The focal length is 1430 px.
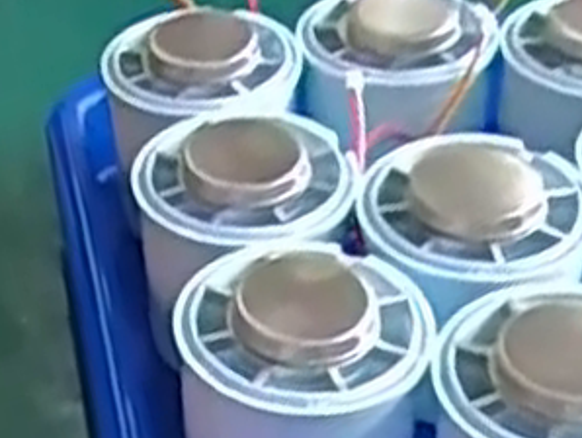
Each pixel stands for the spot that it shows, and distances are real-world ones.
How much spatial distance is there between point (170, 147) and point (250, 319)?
73mm

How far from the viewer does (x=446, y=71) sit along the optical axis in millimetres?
393

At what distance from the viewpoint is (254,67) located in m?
0.388

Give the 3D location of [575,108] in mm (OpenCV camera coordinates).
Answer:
(73, -28, 380)

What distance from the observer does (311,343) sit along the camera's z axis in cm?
30.0

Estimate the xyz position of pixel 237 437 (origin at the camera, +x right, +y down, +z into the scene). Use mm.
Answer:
(-11, 46, 301)

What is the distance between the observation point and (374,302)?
12.26 inches

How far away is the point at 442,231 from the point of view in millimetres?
335

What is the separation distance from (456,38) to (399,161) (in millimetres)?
56

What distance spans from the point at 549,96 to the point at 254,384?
133 mm

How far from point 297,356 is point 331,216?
5.3 centimetres

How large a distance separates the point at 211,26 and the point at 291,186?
7.1 centimetres

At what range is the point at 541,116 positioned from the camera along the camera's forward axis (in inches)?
14.96

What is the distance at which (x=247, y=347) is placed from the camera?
30.5 centimetres

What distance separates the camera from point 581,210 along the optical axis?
1.125 feet

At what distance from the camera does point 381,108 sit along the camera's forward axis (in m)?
0.382

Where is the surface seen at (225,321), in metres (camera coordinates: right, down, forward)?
(-0.014, 0.022, 0.313)
